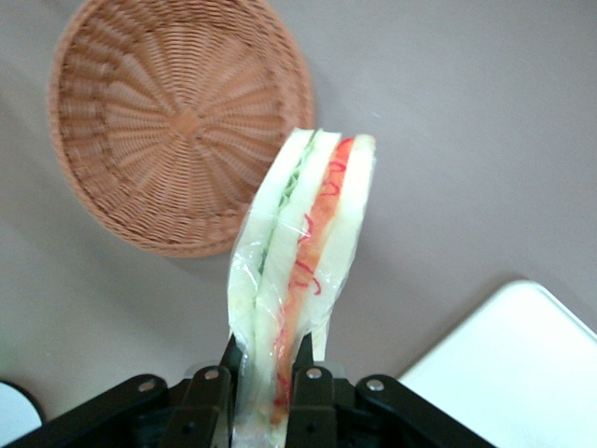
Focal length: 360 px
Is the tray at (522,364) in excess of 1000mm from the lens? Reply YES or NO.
NO.
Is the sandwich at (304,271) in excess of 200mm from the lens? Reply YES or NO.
NO.
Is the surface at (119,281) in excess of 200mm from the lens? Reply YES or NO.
YES.
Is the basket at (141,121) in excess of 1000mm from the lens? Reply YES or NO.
NO.
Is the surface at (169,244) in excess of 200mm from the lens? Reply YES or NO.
YES.
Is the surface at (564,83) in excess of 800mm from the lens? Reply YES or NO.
NO.
